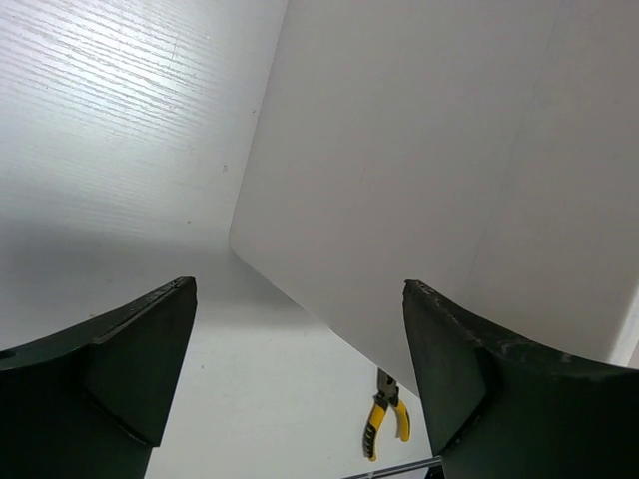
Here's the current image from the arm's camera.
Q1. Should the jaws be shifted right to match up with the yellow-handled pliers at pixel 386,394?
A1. yep

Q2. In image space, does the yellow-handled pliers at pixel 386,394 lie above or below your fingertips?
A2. below

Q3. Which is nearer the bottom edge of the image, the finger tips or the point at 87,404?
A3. the point at 87,404

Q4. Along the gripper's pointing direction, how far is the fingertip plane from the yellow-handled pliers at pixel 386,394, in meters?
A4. 0.085

